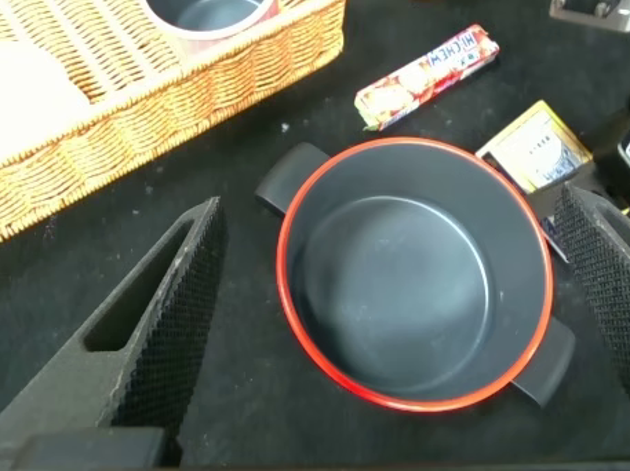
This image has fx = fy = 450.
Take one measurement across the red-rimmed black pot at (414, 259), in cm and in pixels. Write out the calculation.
Real size ≈ 14.6 cm
Edges: (405, 138), (427, 411)
Apparent size = √((427 − 405)² + (411 − 138)²) = 274 px
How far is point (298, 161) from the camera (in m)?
0.252
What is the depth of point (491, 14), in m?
0.389
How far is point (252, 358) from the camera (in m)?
0.267
